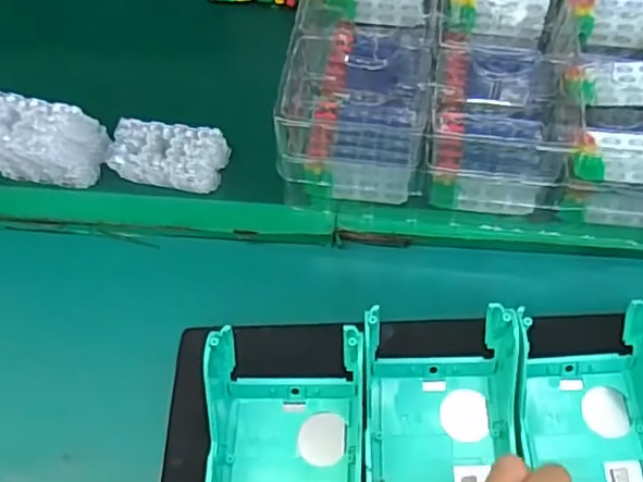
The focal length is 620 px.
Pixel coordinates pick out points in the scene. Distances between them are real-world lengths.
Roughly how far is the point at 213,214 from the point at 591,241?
0.242 m

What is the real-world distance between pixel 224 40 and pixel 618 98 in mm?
361

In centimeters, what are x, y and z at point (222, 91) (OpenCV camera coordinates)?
(-9.3, -14.2, 59.9)

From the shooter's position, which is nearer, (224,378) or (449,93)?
(224,378)

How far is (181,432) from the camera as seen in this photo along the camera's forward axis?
14.00 inches

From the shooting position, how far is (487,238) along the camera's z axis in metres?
0.388

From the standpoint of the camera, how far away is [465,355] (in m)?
0.354

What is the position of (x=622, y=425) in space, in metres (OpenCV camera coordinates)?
(0.166, 0.102, 0.330)

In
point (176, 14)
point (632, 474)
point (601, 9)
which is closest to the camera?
point (632, 474)

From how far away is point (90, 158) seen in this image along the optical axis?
0.415 metres

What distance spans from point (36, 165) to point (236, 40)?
0.246 m

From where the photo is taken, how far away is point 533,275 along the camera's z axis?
0.420m

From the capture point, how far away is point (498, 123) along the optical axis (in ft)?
1.270

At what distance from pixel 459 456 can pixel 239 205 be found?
0.203m

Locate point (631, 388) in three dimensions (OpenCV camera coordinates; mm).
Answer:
(174, 83, 335)

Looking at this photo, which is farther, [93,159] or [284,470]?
[93,159]

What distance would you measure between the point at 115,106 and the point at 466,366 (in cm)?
40.3

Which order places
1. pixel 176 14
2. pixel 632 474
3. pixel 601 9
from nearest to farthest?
pixel 632 474
pixel 601 9
pixel 176 14

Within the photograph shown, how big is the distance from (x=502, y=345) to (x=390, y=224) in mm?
107

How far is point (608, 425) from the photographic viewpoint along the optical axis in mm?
330

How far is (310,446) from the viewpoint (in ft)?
1.112

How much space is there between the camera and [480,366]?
0.346m

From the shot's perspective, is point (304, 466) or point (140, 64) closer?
point (304, 466)
